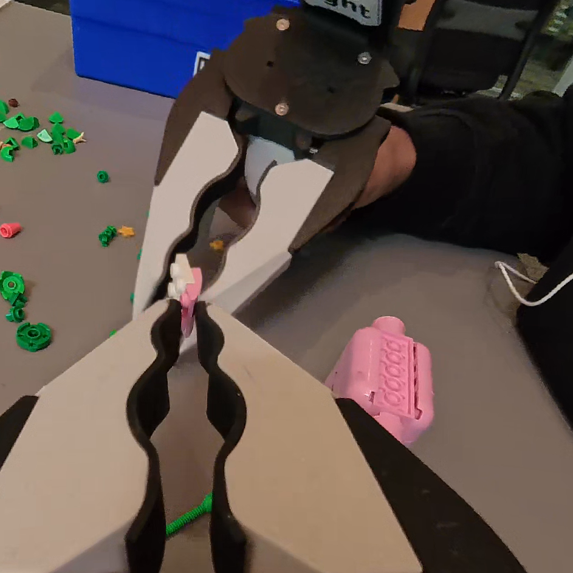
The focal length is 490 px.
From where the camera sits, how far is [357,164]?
227 mm

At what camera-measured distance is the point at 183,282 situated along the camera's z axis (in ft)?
0.498

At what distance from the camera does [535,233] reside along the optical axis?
0.403m

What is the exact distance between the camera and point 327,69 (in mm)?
235

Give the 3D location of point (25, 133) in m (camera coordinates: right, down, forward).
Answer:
(-0.204, -0.116, 0.365)

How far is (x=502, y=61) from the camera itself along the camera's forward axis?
2.014 meters

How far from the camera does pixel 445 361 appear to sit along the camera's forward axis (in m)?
0.303

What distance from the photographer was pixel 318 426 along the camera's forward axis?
8.8 cm

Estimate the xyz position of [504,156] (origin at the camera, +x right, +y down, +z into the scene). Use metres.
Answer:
(0.139, -0.082, 0.376)

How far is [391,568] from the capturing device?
6.5 cm

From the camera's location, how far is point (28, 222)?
11.14 inches

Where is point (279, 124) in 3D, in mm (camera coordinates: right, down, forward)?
(-6, -69, 231)
